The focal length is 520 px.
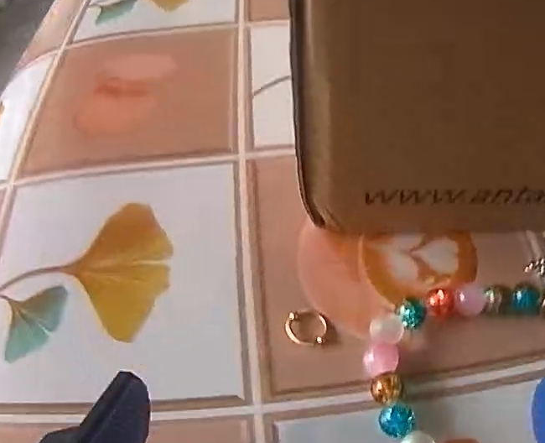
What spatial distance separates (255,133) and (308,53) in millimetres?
91

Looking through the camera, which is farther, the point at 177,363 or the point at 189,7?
the point at 189,7

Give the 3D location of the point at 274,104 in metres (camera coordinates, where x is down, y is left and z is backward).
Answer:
(-0.049, 0.000, -0.215)

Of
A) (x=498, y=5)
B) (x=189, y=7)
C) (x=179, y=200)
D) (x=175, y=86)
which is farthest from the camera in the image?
(x=189, y=7)

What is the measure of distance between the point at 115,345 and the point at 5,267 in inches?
2.33

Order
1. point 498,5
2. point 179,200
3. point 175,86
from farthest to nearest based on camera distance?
point 175,86 > point 179,200 > point 498,5

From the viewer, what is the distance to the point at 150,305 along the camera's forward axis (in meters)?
0.161

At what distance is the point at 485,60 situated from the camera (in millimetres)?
110

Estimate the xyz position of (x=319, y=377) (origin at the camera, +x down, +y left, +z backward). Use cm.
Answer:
(4.5, -1.3, -14.3)

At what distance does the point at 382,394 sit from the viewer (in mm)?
136

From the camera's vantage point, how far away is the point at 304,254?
169mm

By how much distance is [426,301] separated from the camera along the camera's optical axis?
6.02 inches

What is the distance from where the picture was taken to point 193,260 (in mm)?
171

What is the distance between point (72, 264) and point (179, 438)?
73mm

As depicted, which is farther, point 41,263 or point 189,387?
point 41,263

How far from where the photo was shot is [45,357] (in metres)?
0.152

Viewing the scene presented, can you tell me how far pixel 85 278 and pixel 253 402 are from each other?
7.3cm

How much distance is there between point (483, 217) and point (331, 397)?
0.077 m

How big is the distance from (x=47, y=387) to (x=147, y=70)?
0.502ft

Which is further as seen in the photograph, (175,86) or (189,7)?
(189,7)

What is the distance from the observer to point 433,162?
14.0 cm

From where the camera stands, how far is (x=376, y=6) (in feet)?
0.326

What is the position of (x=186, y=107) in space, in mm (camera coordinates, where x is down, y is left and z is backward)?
(-49, 38, -217)
